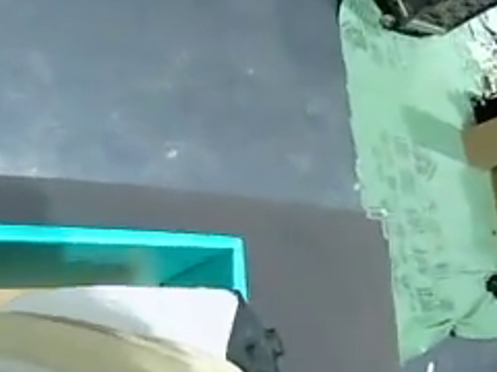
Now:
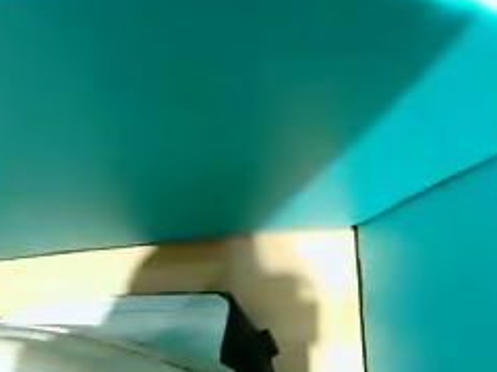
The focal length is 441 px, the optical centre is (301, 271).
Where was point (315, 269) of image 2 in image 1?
[141, 306]
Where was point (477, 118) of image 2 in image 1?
[183, 258]
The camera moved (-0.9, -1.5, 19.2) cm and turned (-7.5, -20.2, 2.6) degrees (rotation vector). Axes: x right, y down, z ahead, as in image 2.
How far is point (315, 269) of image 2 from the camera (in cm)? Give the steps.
In image 1: (141, 306)
Lens distortion: too large to triangulate
Depth ≈ 16.8 cm
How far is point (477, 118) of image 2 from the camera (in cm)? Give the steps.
In image 1: (183, 258)
Lens distortion: too large to triangulate
Depth ≈ 6.8 cm
